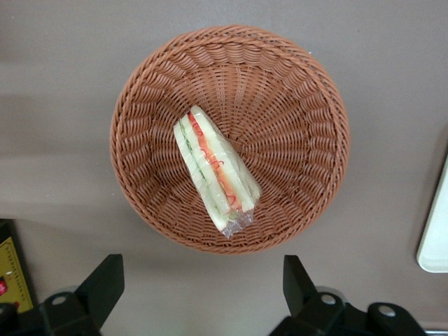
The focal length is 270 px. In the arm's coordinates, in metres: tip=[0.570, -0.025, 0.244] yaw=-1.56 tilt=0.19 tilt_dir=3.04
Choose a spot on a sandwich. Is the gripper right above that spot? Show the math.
Sandwich: at (215, 170)
Where the gripper would land: (216, 174)
Offset right in the image ≈ -0.001 m
Offset up in the image ≈ 0.003 m
Image right, in the arm's axes = (cos(yaw), sin(yaw)) = (cos(-1.56), sin(-1.56)) = (0.011, -1.000)
Image up, in the arm's axes = (-sin(yaw), cos(yaw)) = (1.000, 0.011)
Move = offset right × image right + offset up × image up = -0.001 × (0.011, -1.000) + 0.003 × (1.000, 0.011) = (0.003, 0.001) m
New position = tip + move = (0.570, -0.025) + (0.003, 0.001) = (0.573, -0.024) m
Distance to move = √(0.003² + 0.001²) = 0.003 m
Lined up (within 0.02 m)? 0.003 < 0.02, so yes
